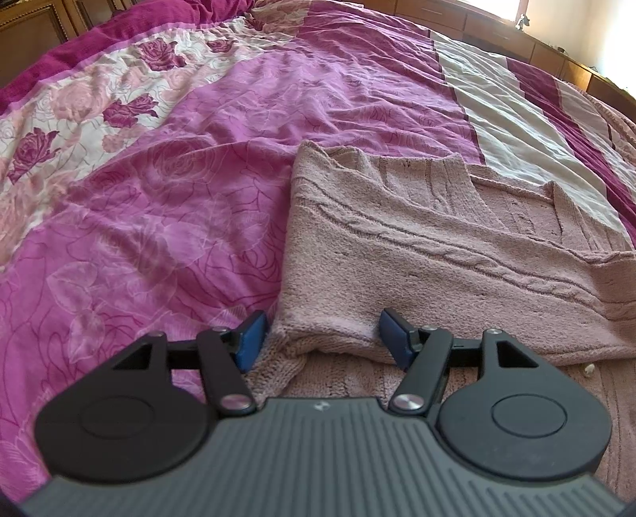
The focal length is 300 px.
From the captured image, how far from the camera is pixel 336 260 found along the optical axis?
0.578 ft

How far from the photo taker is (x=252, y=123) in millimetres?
318

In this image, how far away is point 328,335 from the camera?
137 millimetres

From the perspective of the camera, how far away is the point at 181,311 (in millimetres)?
158

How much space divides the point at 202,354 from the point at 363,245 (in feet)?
0.431

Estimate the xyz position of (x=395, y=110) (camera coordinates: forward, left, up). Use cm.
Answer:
(37.9, -10.4, 19.0)

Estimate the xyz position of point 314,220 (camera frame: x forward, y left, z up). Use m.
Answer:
(0.195, 0.005, 0.016)

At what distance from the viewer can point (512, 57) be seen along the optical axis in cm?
162.0

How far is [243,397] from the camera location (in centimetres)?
6.1

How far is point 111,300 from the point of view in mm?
154

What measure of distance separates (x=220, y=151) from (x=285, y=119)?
0.361 ft

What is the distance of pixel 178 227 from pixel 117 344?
3.87 inches

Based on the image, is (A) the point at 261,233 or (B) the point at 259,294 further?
(A) the point at 261,233

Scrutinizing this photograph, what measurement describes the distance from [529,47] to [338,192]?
2.621m

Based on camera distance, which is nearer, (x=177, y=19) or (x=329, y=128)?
(x=329, y=128)

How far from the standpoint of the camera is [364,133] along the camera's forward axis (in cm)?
32.6

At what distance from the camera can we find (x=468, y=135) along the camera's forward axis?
1.231 feet

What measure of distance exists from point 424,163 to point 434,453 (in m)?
0.283

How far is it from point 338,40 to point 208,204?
68.0cm

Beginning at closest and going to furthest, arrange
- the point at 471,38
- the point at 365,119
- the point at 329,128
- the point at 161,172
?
the point at 161,172
the point at 329,128
the point at 365,119
the point at 471,38

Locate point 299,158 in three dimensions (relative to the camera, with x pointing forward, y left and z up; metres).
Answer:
(0.242, 0.019, 0.073)

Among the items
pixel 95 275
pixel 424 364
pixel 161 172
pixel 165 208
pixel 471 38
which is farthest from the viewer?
pixel 471 38
